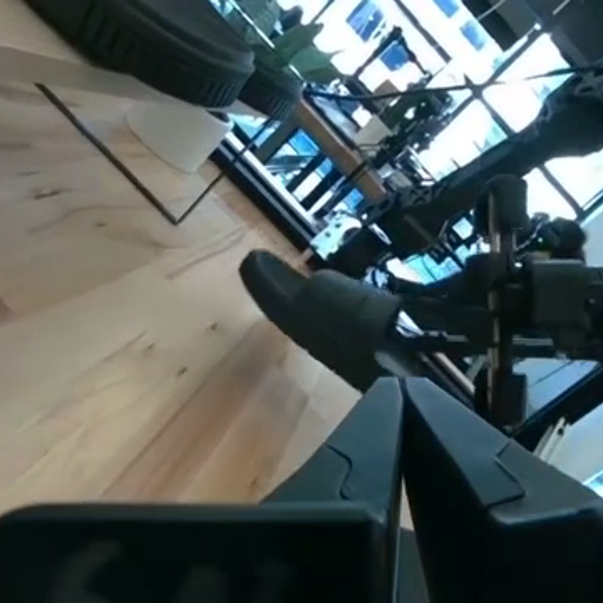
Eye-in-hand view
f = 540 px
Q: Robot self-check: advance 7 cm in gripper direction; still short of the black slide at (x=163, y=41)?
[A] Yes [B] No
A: [A] Yes
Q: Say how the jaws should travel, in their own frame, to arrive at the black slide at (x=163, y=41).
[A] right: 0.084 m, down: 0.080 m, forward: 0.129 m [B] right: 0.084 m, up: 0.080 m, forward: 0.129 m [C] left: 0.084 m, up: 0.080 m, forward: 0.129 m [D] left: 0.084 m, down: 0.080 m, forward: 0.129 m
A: [C] left: 0.084 m, up: 0.080 m, forward: 0.129 m
